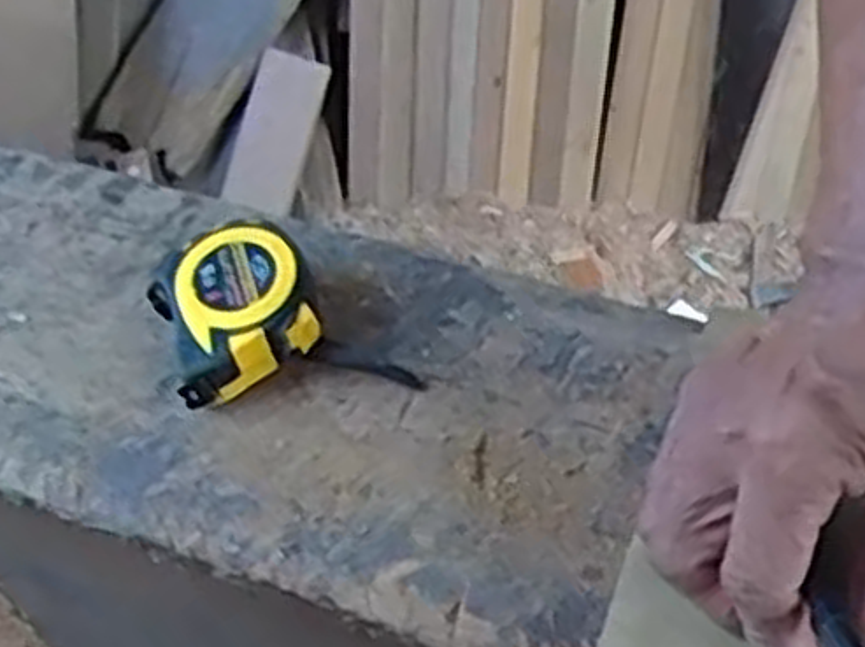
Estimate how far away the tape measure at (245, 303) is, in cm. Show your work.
Edge pixels: (210, 230), (259, 385)
True size ≈ 7.1 cm
Size in the image = sqrt((259 - 210)^2 + (385 - 230)^2) = 163 px
Focal length ≈ 1240 px
Depth = focal length * true size / size in the image = 1240 * 7.1 / 163 = 54.0 cm
